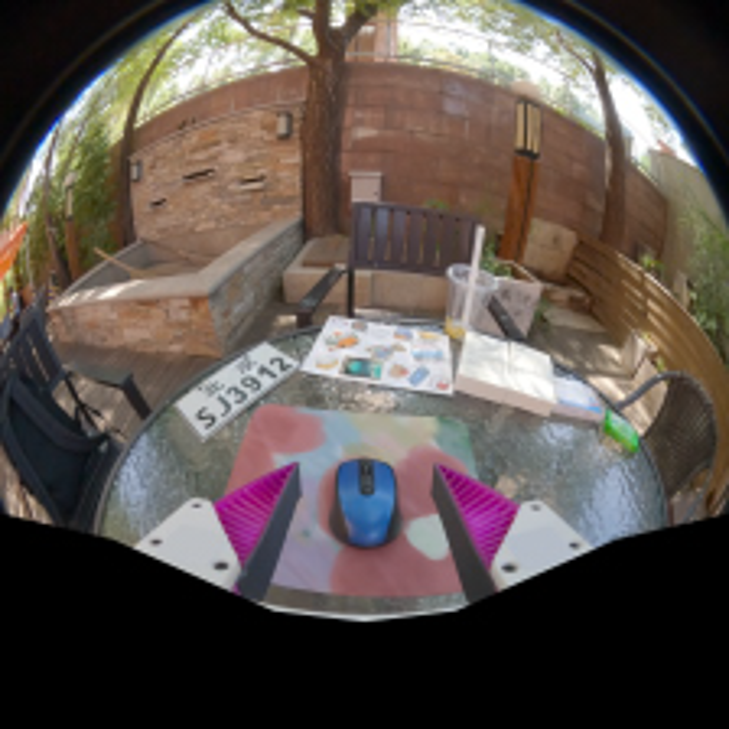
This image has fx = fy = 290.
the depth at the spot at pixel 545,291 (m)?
Along the camera's viewing axis, the spot at pixel 545,291 is 2.39 metres out.
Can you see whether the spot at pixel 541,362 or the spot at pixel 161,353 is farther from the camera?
Measured from the camera, the farther of the spot at pixel 541,362 and the spot at pixel 161,353 is the spot at pixel 161,353.
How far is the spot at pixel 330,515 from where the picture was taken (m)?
The camera sees the spot at pixel 330,515 at a depth of 0.23 metres.
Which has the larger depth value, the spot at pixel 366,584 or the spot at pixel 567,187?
Of the spot at pixel 366,584 and the spot at pixel 567,187, the one sitting further away is the spot at pixel 567,187.
